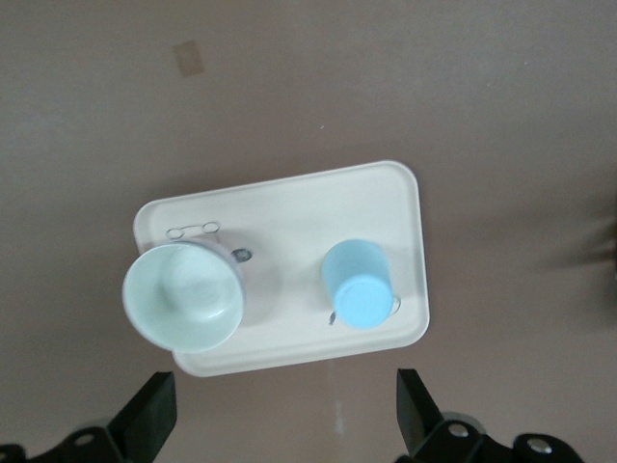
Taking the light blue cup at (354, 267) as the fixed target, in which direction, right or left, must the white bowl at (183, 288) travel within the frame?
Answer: Right
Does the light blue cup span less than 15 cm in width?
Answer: Yes
